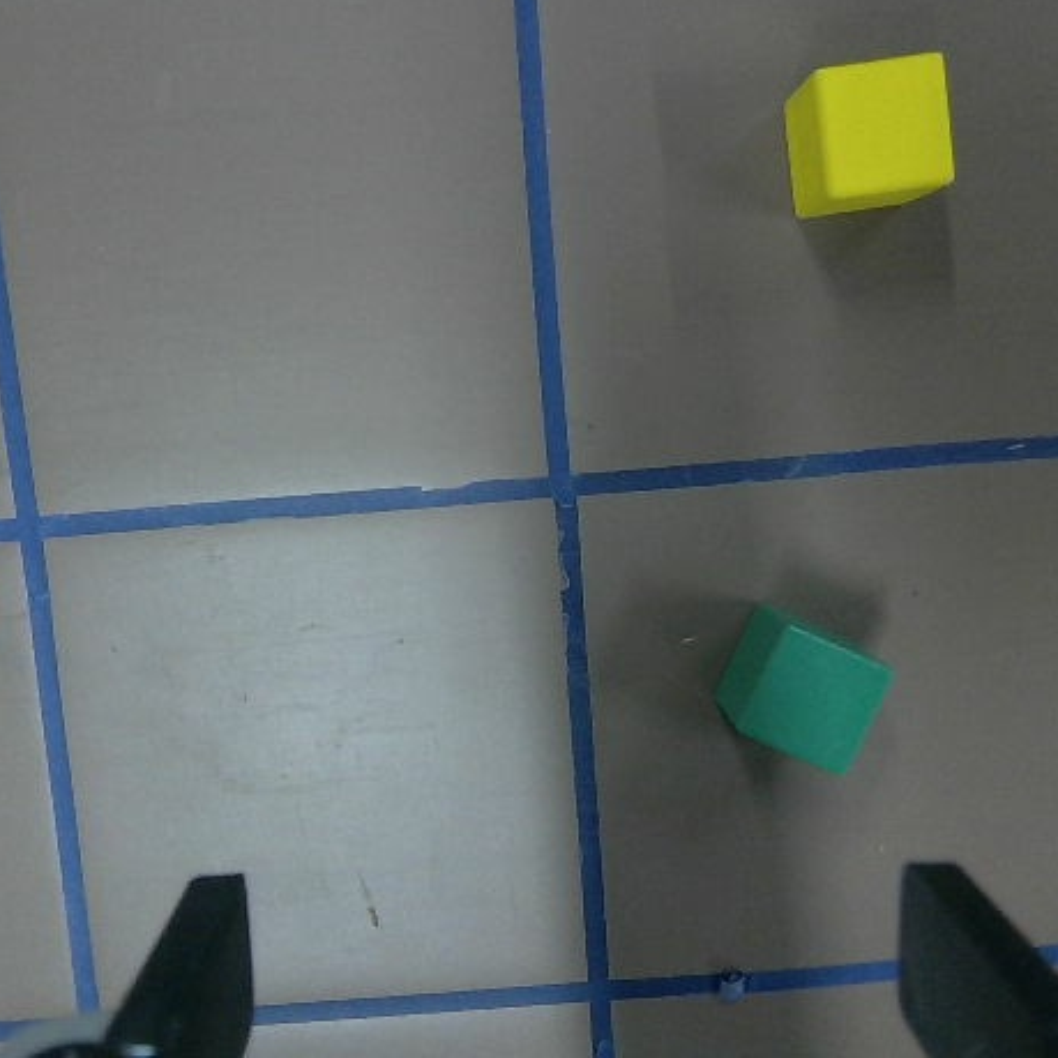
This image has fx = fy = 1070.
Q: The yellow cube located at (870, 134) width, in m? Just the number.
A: 0.061
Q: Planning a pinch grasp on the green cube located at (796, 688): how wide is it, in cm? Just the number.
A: 6.1
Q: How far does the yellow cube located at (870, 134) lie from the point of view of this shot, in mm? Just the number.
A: 413
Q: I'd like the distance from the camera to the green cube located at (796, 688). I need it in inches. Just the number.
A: 17.1
